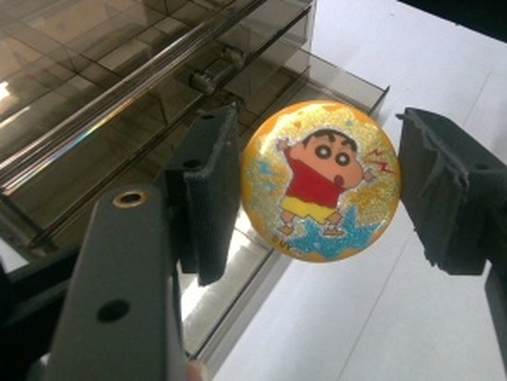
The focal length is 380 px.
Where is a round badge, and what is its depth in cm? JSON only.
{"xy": [320, 174], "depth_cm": 9.4}
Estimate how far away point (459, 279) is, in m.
0.230
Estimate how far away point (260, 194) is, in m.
0.097
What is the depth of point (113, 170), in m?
0.168
